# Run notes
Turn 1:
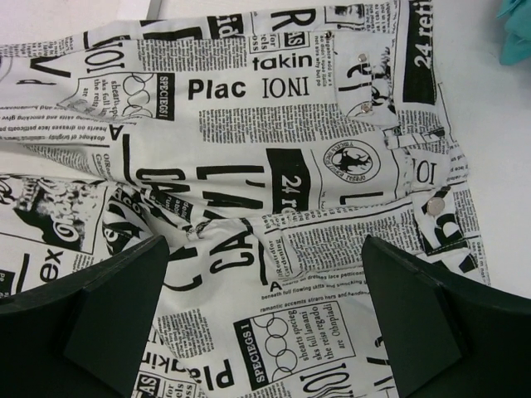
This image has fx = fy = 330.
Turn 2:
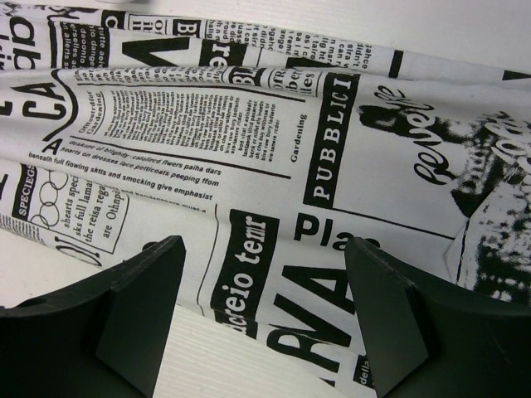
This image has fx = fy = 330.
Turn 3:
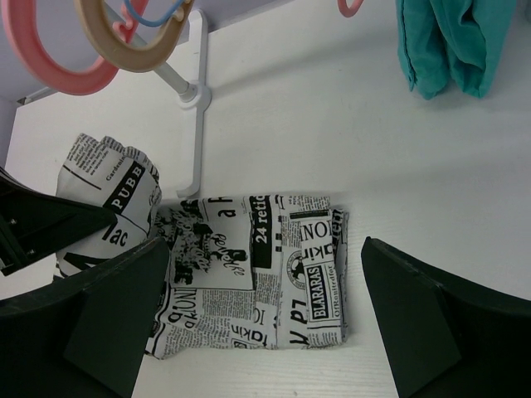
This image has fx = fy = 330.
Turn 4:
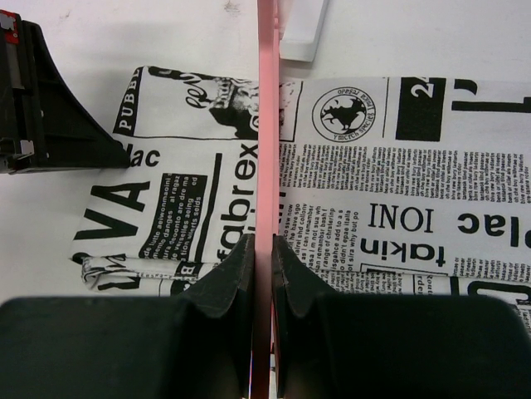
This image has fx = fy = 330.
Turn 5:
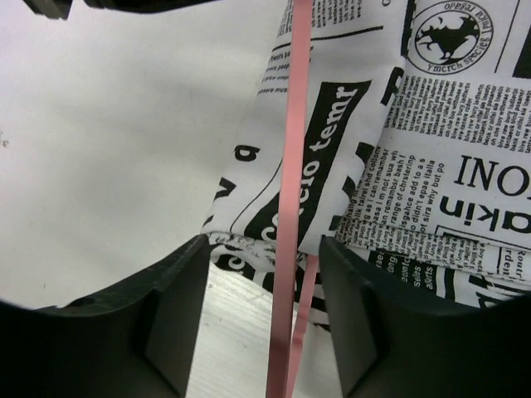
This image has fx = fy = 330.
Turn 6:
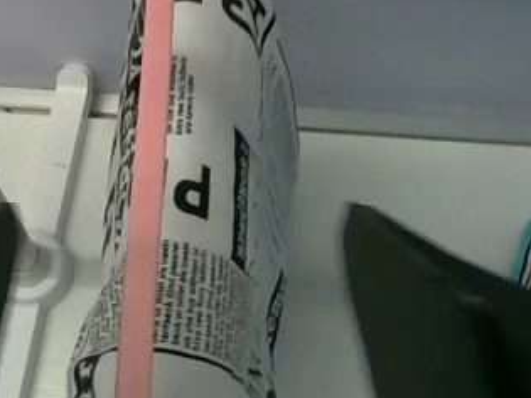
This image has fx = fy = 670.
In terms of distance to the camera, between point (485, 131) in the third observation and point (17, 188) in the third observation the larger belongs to point (485, 131) in the third observation.
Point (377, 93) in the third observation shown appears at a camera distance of 455 millimeters.
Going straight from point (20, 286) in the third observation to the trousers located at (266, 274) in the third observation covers 543 millimeters.
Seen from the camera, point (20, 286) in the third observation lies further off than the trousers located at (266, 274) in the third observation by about 215 millimeters.
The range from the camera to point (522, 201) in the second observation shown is 190 millimeters.
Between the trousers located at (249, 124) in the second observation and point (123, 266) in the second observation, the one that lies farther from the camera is the trousers located at (249, 124) in the second observation.
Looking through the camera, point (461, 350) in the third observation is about 72 millimeters away.
